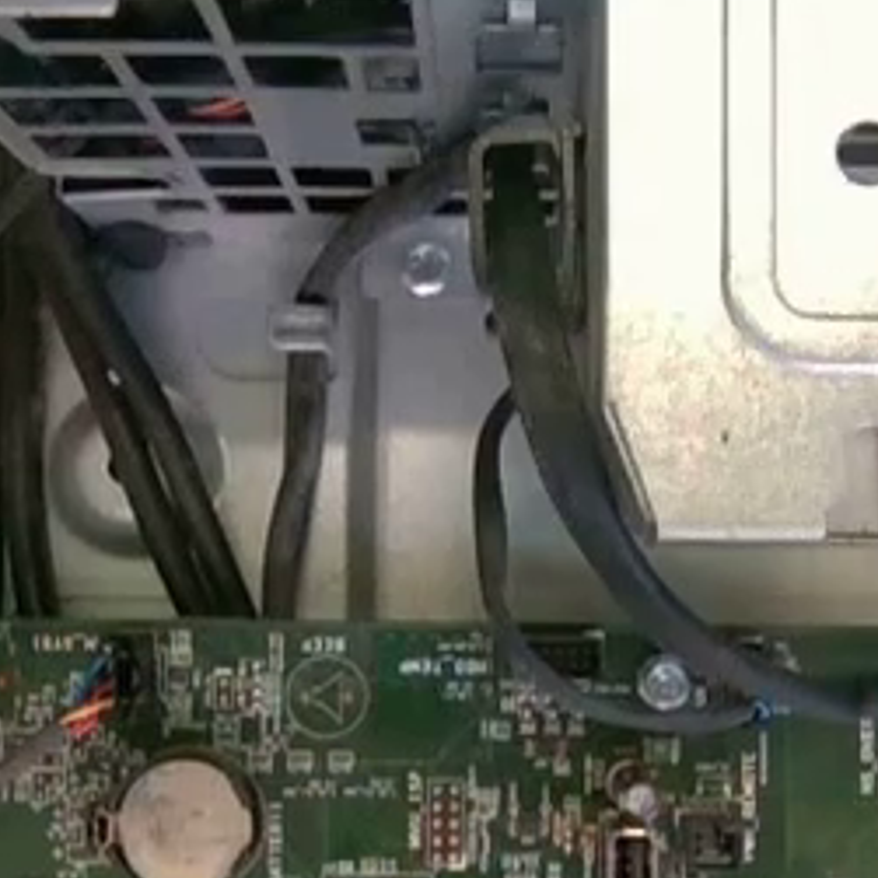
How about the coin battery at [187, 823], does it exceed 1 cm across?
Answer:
Yes.
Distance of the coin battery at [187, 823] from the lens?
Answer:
20.2 cm.
